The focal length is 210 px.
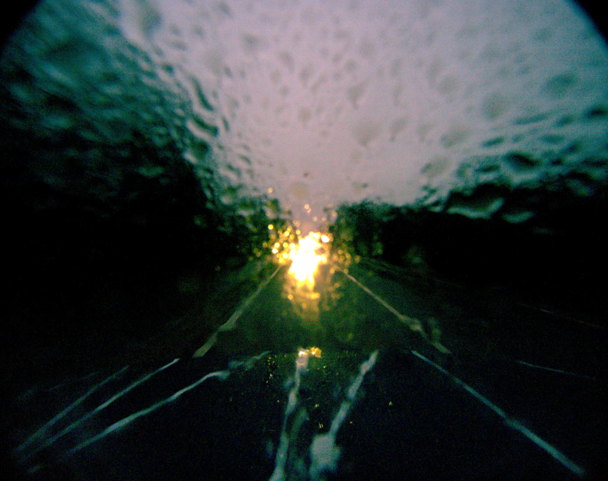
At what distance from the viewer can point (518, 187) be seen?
76.7ft

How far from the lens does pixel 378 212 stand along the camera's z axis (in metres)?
60.5

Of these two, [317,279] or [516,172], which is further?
[516,172]

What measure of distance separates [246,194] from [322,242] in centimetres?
3476

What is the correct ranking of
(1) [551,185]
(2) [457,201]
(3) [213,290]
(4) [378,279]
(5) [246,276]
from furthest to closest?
(2) [457,201] → (1) [551,185] → (5) [246,276] → (4) [378,279] → (3) [213,290]

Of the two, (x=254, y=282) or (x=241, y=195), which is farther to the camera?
(x=241, y=195)

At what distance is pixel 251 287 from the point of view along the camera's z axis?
8.42m

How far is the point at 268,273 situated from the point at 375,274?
557cm

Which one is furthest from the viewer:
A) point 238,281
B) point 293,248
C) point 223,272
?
point 293,248

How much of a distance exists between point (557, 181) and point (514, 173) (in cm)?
3960

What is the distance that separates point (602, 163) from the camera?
1480 centimetres

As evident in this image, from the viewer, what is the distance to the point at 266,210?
7840 cm

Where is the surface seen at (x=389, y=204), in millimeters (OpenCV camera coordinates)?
(24651, -11137, 62015)

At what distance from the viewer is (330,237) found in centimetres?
6057

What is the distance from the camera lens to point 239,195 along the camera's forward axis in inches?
1144

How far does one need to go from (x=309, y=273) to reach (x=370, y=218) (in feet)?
169

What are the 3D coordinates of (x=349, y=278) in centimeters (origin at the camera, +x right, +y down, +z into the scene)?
(193, 156, 928)

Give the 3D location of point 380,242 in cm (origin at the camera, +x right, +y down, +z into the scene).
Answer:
(936, 0, 2645)

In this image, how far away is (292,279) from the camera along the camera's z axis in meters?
9.24

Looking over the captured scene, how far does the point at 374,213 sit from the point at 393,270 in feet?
168

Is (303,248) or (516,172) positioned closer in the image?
(303,248)

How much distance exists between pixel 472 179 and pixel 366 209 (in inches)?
933

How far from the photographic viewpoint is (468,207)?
28.7m
